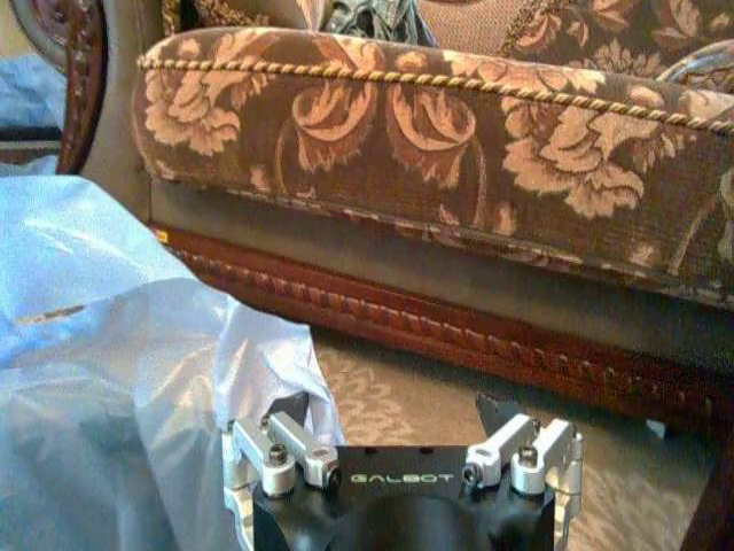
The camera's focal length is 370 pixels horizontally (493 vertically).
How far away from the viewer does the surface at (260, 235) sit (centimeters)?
About 74.4 cm.
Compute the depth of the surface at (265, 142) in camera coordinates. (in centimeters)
About 60.8 cm.
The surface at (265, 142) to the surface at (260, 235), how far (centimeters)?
About 17.6 cm.
